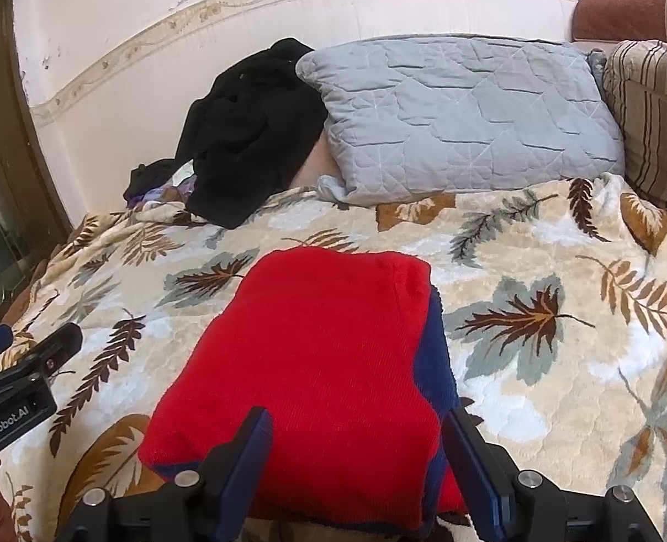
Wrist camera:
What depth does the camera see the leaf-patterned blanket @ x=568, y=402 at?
roughly 7.6 inches
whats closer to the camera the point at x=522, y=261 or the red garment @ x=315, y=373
the red garment @ x=315, y=373
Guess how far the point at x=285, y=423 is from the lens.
roughly 6.3 inches
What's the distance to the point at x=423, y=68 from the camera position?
roughly 19.9 inches
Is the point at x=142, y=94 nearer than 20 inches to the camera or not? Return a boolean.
false
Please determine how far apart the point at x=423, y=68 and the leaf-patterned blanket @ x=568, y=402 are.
roughly 21.7 inches
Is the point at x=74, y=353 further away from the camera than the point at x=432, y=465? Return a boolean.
true
